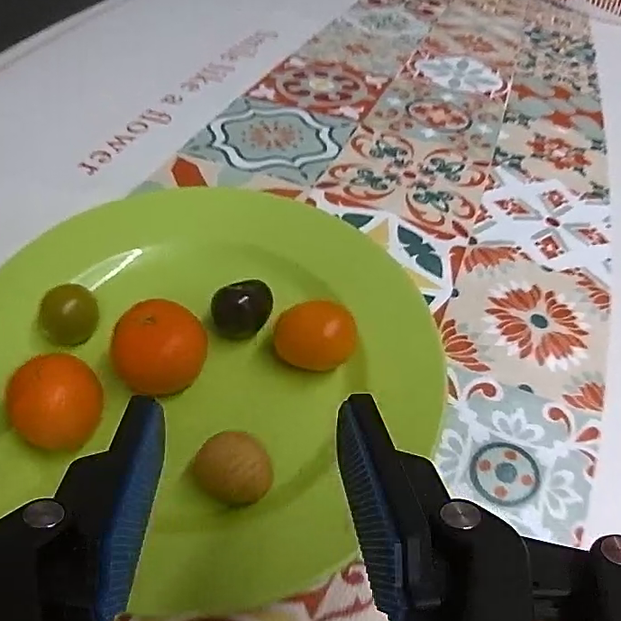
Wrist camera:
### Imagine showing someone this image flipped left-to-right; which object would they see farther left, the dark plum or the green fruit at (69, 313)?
the dark plum

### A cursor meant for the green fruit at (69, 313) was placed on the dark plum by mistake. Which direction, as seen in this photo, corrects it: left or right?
left

